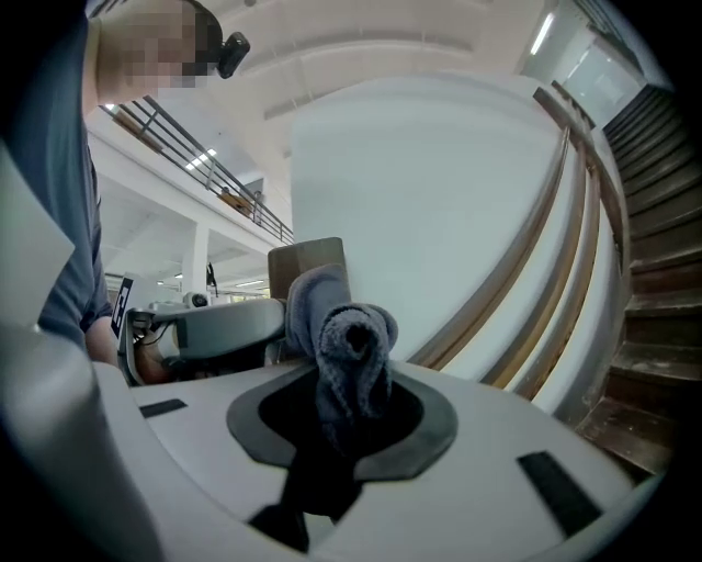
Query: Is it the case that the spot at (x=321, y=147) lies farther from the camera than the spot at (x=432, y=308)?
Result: yep
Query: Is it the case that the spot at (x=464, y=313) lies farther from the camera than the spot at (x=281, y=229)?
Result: nope
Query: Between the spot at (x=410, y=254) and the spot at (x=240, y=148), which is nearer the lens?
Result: It's the spot at (x=410, y=254).
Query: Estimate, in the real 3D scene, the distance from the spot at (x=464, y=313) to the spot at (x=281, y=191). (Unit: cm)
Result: Estimated: 590.9cm.
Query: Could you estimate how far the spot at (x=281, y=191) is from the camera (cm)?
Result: It's 481.3cm away.
